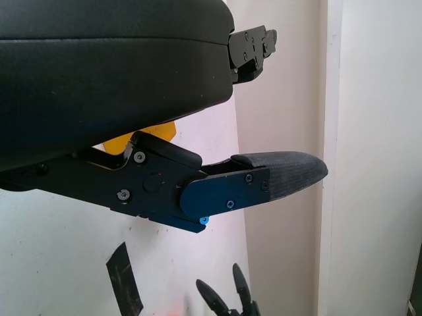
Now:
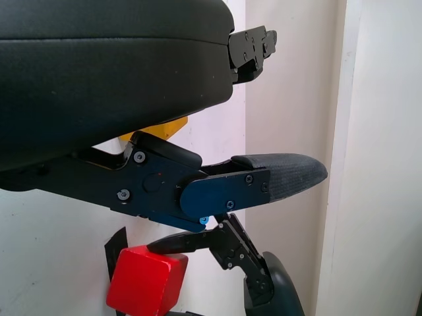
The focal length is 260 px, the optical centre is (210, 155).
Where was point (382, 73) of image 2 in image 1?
[368, 53]
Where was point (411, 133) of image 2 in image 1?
[400, 111]
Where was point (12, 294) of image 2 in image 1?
out of view
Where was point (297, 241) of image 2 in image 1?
[296, 225]
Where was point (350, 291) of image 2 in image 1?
[350, 267]
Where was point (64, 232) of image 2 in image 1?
[65, 260]
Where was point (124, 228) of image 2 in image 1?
[123, 243]
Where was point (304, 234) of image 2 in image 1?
[303, 217]
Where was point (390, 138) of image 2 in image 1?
[380, 118]
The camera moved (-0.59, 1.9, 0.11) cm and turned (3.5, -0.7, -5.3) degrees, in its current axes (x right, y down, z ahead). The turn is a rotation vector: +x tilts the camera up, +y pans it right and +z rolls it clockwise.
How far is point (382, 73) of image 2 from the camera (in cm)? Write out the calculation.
Same point in image 1: (368, 53)
Lens distortion: small
Without the rotation = (368, 53) rotated by (-3.5, 0.7, 5.3) degrees = (377, 85)
Parallax in y = 85 - 73 = 12 px
Pixels from centre = 85 - 155 = -70 px
Depth = (focal length × move down - pixels from centre × move ahead) / parallax = (260 × 1.9 - (-70) × 0.11) / 12 = (494 - (-7.7)) / 12 = 501.7 / 12 = 41.8 cm
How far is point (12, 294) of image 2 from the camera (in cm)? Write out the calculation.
Same point in image 1: out of view, so can't triangulate
Depth by eye ≈ 12.2 cm
